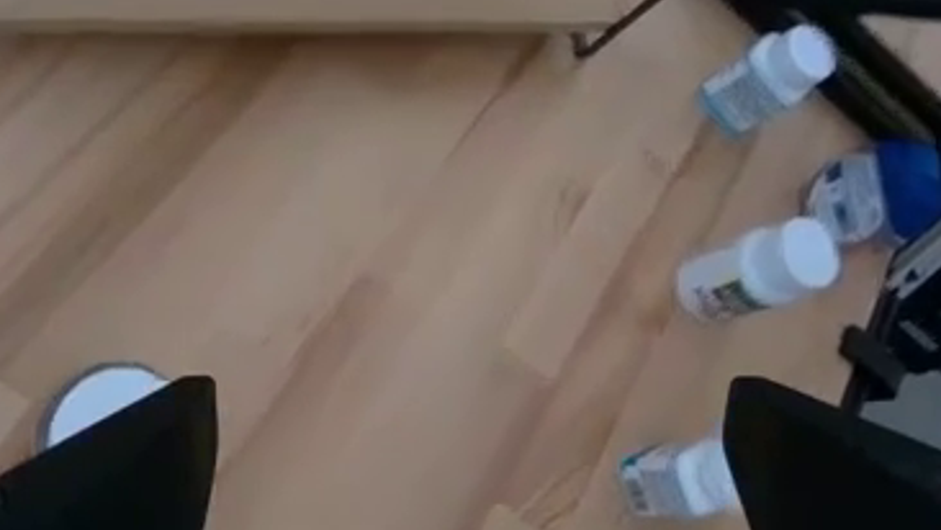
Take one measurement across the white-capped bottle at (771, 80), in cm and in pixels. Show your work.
Real size ≈ 5.0 cm
Edge pixels: (748, 51), (793, 107)
Apparent size = √((793 - 748)² + (107 - 51)²) = 72 px
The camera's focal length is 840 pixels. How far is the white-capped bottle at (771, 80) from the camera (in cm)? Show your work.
Distance from the camera = focal length · real size / apparent size = 840 · 5.0 / 72 = 58.3 cm
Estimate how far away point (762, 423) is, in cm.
9.7
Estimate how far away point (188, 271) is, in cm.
44.5
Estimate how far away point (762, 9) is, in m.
0.652
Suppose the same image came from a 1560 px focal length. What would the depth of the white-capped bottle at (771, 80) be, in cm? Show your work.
Distance from the camera = focal length · real size / apparent size = 1560 · 5.0 / 72 = 108.3 cm
